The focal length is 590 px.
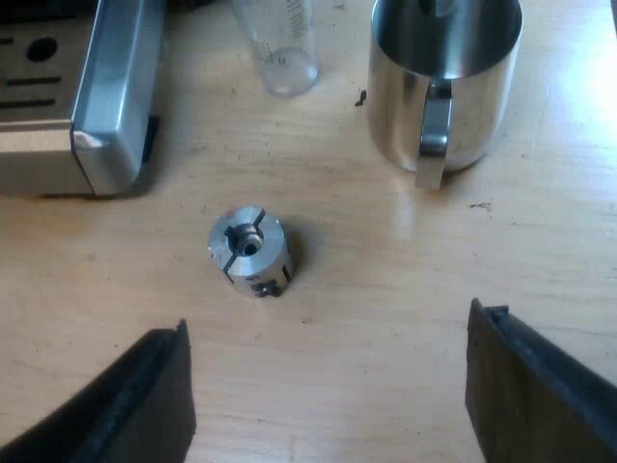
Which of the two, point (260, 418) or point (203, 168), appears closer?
point (260, 418)

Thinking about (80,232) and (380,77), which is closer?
(380,77)

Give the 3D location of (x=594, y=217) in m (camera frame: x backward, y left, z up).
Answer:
(-0.336, -0.157, 0.014)

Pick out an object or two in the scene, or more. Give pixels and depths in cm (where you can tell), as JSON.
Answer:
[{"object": "measuring glass", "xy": [280, 48]}, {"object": "slotted cylinder", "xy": [251, 249], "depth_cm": 32.1}, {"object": "mug", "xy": [443, 87], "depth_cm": 28.1}]

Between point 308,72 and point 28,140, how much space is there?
169mm

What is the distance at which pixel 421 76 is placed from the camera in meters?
0.279

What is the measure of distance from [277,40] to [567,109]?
182 mm

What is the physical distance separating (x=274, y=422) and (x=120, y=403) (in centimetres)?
23.9

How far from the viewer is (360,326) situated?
0.325 metres

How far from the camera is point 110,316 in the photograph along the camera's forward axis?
342 millimetres

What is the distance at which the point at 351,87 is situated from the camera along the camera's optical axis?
0.389 m

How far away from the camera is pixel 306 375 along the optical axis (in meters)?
0.317

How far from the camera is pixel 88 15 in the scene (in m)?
0.356

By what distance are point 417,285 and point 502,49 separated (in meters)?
0.131

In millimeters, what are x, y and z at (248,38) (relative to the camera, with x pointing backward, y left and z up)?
(-348, 40, 120)

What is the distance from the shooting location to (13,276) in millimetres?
359

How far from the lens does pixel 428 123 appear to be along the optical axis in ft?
0.910
